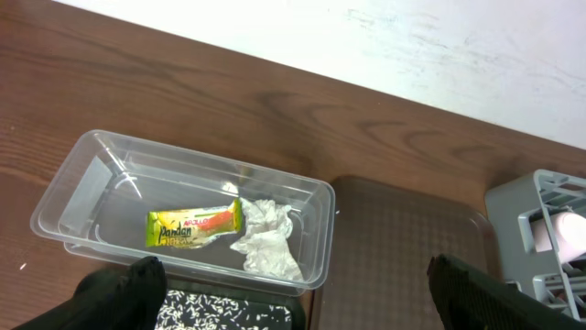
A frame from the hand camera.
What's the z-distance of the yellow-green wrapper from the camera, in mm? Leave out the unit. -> 412
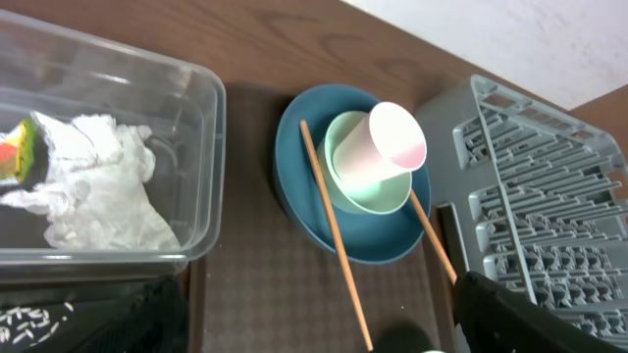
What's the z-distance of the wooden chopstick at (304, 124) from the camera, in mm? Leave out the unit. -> 355
